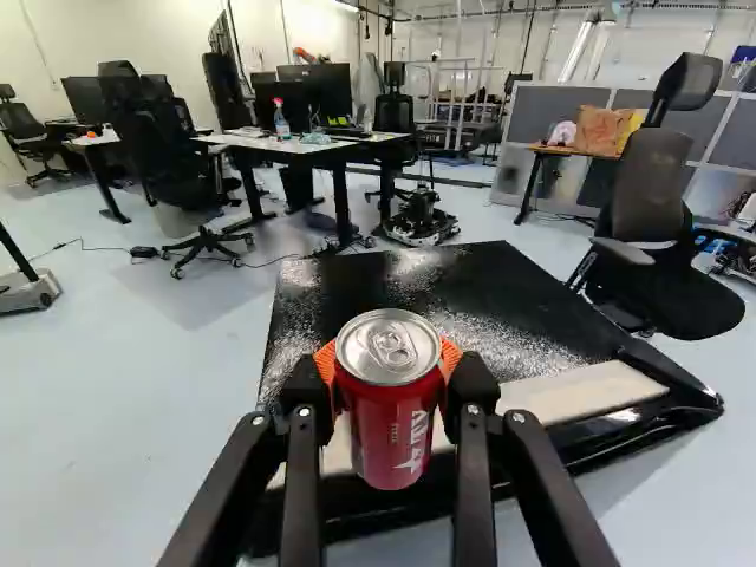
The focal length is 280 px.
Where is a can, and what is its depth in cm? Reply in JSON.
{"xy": [390, 378], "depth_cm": 13.1}
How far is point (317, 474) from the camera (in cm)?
10.2
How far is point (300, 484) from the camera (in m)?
0.096
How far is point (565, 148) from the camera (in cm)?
242.0
